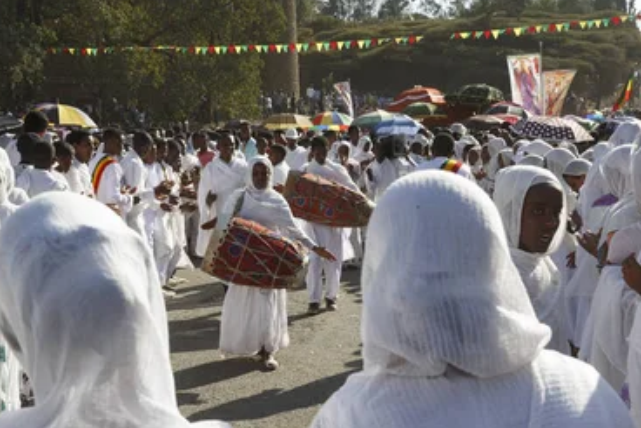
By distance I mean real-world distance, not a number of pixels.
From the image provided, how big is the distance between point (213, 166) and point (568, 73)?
18656mm

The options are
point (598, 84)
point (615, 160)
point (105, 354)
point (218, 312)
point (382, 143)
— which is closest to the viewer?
point (105, 354)

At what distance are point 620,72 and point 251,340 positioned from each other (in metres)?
48.5

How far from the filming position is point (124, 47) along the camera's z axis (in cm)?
2359

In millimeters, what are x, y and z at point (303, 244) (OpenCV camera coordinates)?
(-128, 234, 7903)

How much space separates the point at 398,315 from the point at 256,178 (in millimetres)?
6109

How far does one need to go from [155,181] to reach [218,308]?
86.0 inches

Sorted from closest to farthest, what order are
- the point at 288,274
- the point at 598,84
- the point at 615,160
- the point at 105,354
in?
1. the point at 105,354
2. the point at 615,160
3. the point at 288,274
4. the point at 598,84

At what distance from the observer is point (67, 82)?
29.3 metres

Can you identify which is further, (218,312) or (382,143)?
(382,143)

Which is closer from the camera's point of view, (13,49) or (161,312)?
(161,312)

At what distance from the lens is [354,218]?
9916mm

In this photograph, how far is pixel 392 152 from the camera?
12.8 meters

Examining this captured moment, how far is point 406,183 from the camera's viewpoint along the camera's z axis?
2.03 meters

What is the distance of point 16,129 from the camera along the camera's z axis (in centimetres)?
1350

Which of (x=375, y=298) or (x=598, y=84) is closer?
(x=375, y=298)

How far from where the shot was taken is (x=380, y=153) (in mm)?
12851

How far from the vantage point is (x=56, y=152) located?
890 cm

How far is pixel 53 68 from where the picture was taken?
26.3 m

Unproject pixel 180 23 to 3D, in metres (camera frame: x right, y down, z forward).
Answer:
(-3.40, -4.63, 24.88)

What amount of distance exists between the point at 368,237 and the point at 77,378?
0.69 metres

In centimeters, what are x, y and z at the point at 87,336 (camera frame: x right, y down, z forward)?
(-38, 20, 168)

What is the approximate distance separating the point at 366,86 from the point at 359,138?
33.9 metres
